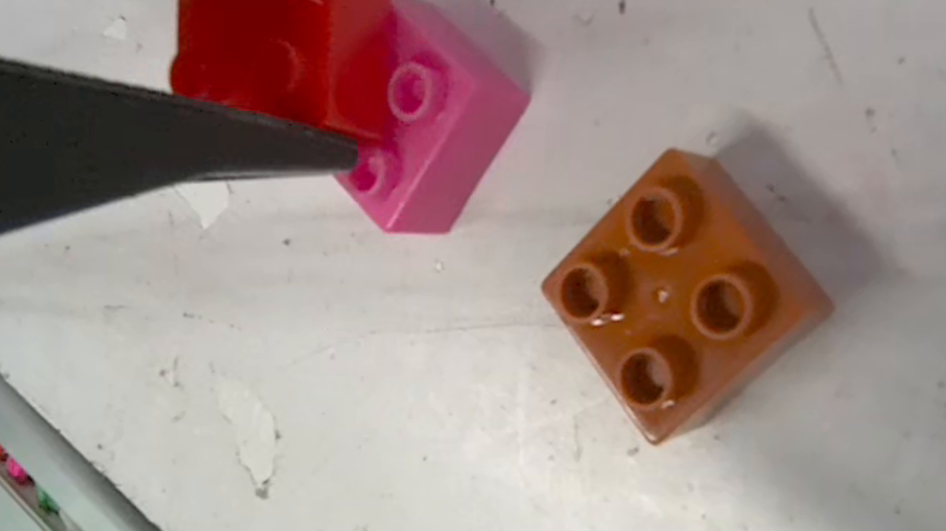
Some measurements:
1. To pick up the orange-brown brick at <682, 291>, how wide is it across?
about 3.3 centimeters
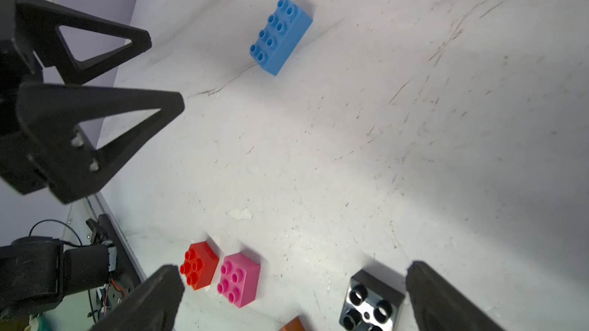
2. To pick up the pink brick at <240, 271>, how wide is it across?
about 3.6 centimeters
